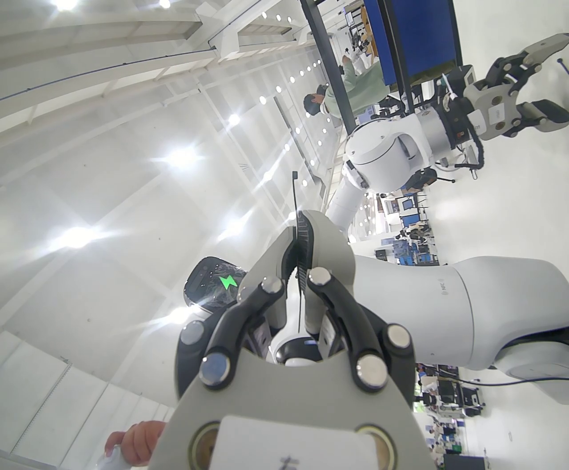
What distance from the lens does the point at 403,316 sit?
0.428m

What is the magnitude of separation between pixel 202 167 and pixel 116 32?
2.188 metres

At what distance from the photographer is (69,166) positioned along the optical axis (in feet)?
7.383

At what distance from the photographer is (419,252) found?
14.827ft

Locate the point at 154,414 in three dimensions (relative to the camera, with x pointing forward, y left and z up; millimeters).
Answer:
(2529, 1855, -2492)

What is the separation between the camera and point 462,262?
1.549 feet

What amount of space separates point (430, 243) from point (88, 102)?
614.9 cm

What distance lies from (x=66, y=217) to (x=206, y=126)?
2.543 metres

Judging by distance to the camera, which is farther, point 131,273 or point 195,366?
point 131,273

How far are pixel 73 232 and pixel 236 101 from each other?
12.268 ft

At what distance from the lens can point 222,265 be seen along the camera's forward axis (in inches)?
25.45

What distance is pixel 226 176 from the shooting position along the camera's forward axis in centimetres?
399.1

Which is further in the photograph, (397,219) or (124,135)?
(397,219)

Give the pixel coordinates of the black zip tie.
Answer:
[295, 195]

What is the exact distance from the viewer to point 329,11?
4.669 meters

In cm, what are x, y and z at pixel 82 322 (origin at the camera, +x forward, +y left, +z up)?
(216.9, 241.6, -111.2)

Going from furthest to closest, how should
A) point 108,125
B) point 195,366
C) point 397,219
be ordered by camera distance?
point 397,219 > point 108,125 > point 195,366

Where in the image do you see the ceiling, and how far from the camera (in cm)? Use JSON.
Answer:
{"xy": [111, 132], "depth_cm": 263.0}

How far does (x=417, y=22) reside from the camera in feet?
3.750
